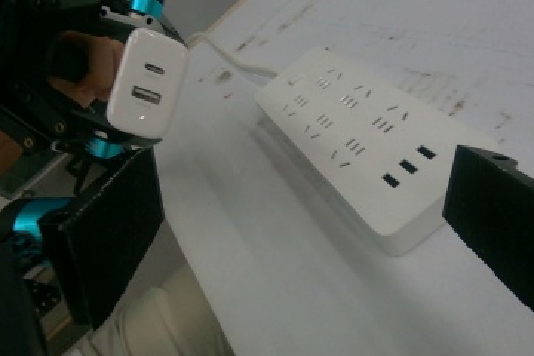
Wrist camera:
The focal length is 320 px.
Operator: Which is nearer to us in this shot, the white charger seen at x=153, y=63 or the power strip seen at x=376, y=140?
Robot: the white charger
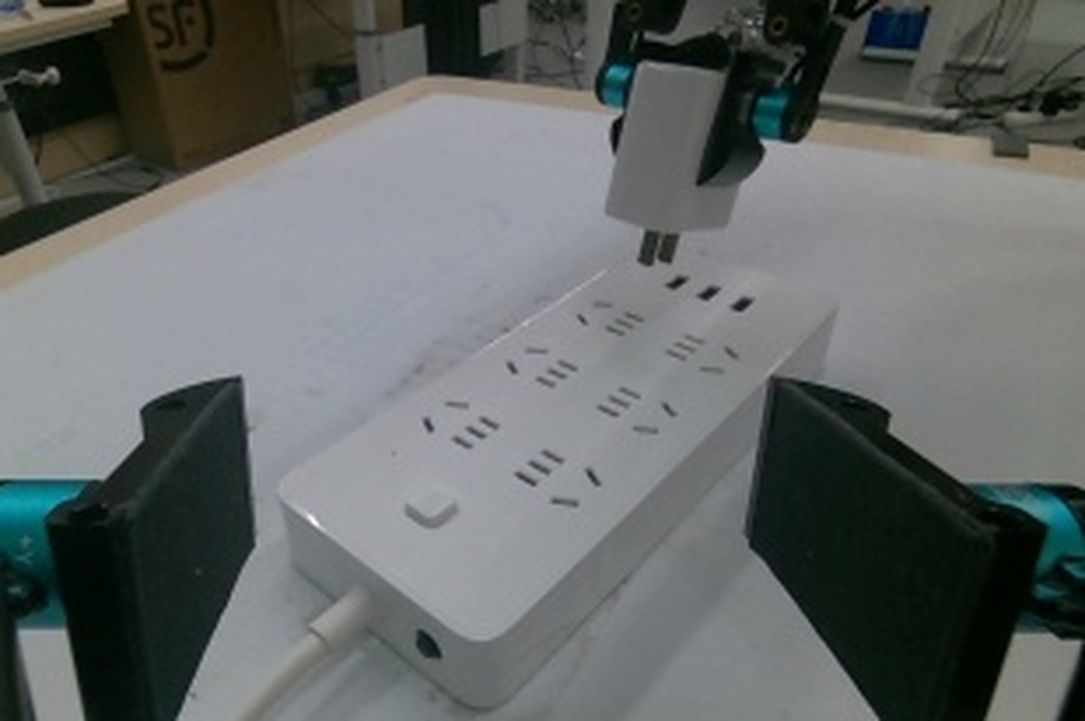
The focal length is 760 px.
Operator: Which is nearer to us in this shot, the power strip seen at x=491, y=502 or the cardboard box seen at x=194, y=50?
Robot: the power strip
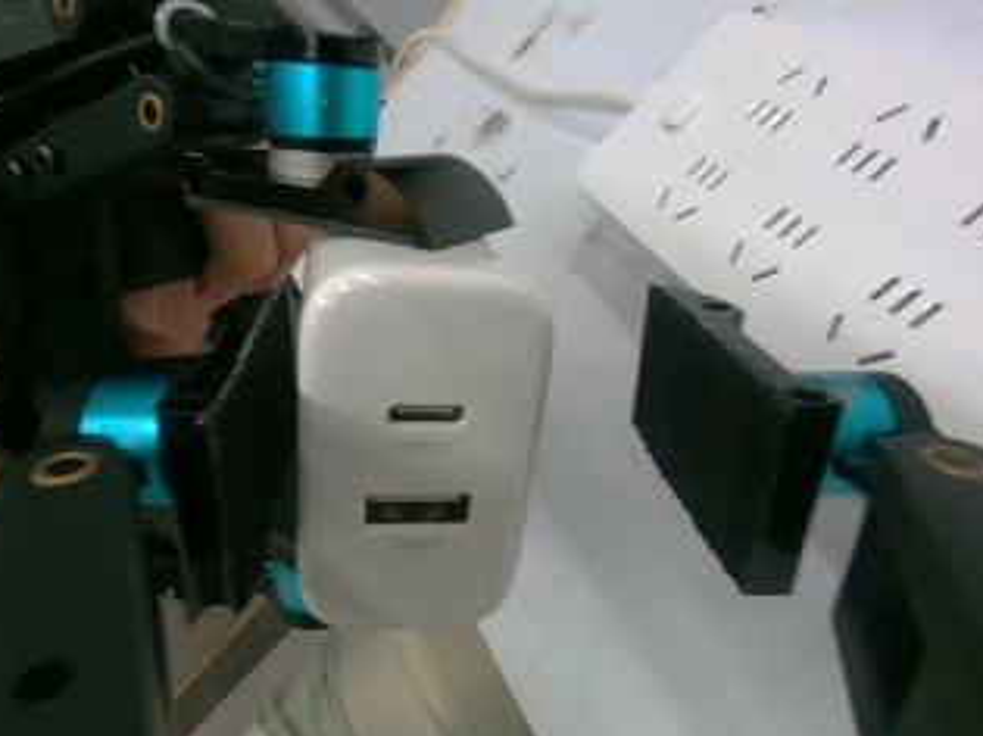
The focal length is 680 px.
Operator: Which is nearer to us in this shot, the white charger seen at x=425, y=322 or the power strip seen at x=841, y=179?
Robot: the white charger
